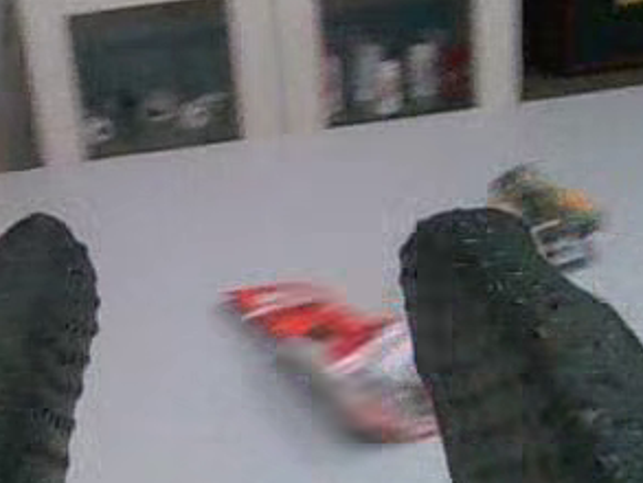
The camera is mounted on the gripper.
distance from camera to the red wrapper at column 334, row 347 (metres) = 0.37
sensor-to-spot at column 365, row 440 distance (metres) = 0.33
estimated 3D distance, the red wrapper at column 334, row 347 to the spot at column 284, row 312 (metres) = 0.04
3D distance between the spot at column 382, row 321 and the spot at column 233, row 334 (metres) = 0.07
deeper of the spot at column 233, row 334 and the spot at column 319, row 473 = spot at column 233, row 334
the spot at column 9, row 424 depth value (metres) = 0.07
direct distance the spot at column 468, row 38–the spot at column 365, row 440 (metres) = 0.99
